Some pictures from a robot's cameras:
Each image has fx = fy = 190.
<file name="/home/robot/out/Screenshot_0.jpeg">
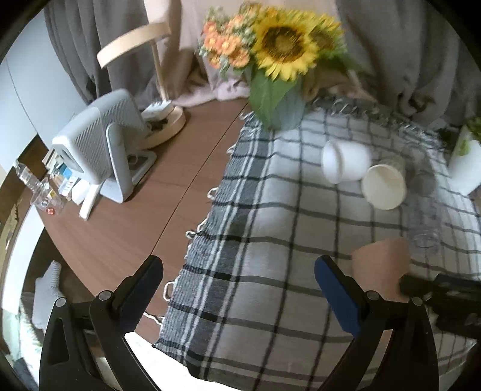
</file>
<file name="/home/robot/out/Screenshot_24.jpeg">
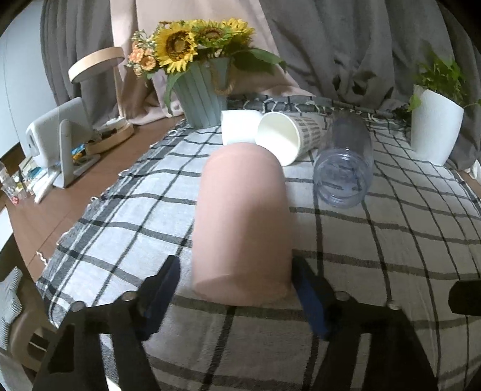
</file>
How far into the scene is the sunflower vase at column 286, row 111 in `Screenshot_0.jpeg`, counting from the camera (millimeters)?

325 millimetres, roughly.

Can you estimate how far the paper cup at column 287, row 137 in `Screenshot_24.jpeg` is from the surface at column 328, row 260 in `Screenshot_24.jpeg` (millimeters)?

My estimate is 153 millimetres.

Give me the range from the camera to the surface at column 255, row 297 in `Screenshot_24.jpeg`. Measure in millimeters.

I'd estimate 97 millimetres.

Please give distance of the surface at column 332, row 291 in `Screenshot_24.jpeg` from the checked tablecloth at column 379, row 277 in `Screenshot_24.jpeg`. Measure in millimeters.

Roughly 85 millimetres.

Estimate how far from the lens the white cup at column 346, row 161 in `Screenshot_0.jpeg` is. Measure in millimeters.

Looks like 227 millimetres.

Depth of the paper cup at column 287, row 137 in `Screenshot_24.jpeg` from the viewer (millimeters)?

Close to 228 millimetres.

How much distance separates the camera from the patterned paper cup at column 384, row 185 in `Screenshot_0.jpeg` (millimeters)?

Estimated at 204 millimetres.

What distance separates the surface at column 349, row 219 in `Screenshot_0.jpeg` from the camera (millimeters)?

About 230 millimetres from the camera.

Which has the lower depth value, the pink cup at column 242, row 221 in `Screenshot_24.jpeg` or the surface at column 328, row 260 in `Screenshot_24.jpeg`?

It looks like the pink cup at column 242, row 221 in `Screenshot_24.jpeg` is nearer.

